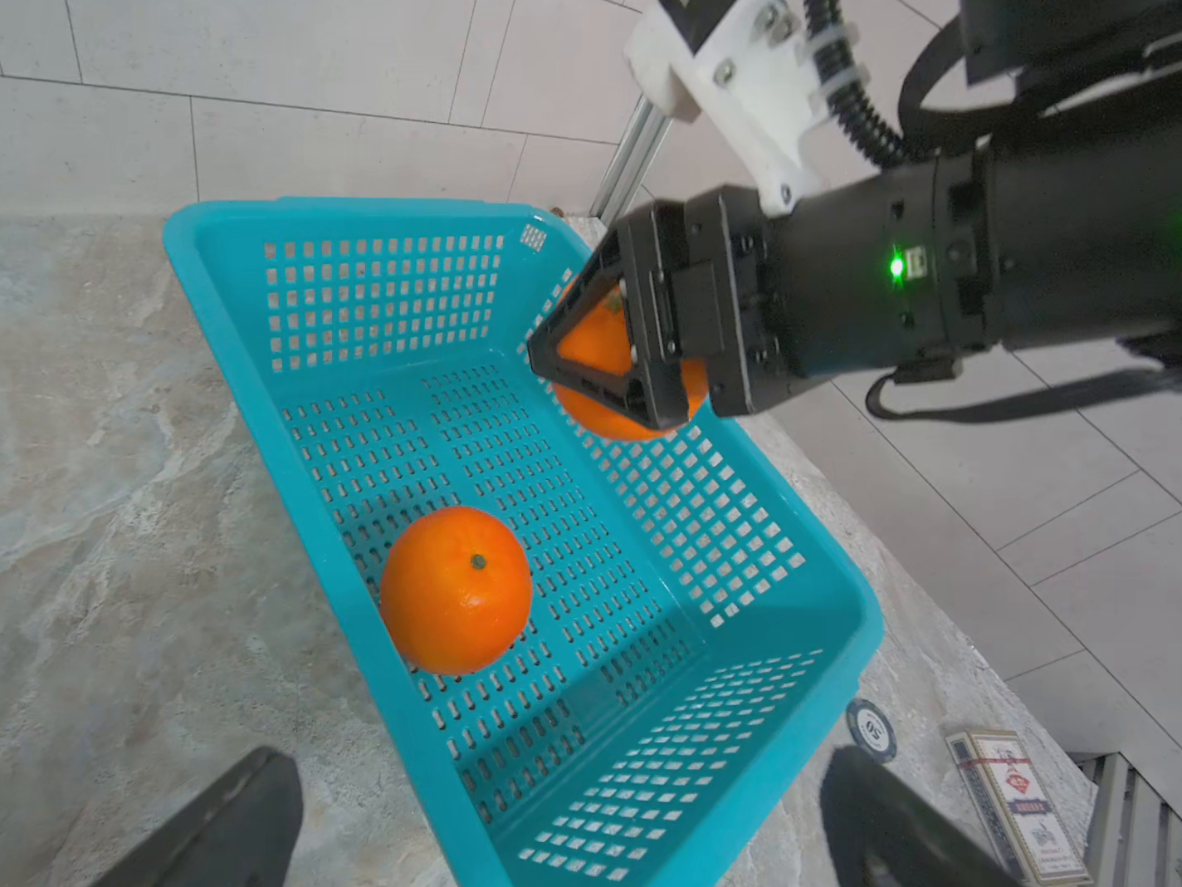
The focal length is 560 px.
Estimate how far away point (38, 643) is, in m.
0.238
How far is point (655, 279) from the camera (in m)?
0.165
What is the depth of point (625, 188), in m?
0.685
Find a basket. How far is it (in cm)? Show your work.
Position in the image: (602, 764)
Endpoints: (417, 201), (725, 868)
Size in the image = sqrt((725 - 417)**2 + (868 - 201)**2) = 735 px
Physical size ~ 35.5 cm
Distance from the camera = focal length * physical size / size in the image = 560 * 35.5 / 735 = 27.0 cm
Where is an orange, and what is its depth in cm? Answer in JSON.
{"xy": [458, 577], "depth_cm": 25.7}
